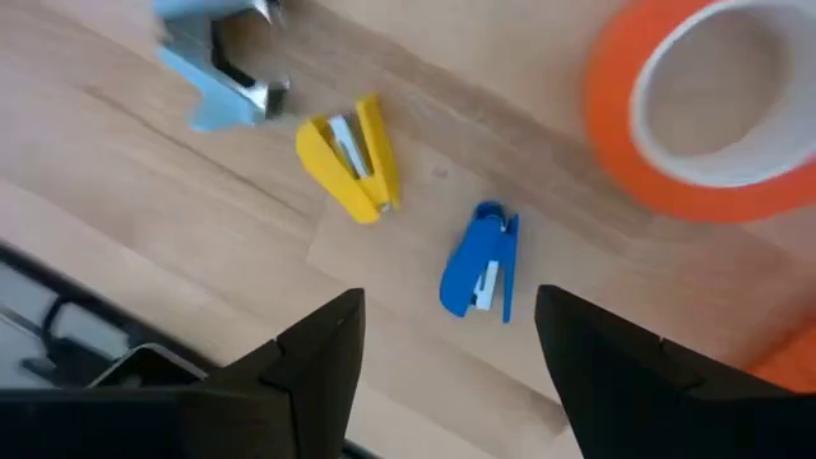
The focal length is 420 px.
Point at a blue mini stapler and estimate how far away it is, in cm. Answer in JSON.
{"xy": [481, 263], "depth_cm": 13.7}
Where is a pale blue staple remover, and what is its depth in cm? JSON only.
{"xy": [225, 64], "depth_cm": 13.2}
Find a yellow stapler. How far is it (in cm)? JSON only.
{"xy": [347, 161], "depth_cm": 13.7}
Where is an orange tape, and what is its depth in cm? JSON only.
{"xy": [714, 103], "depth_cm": 11.6}
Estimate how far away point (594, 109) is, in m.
0.10
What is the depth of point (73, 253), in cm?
21.2
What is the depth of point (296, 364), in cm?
6.5
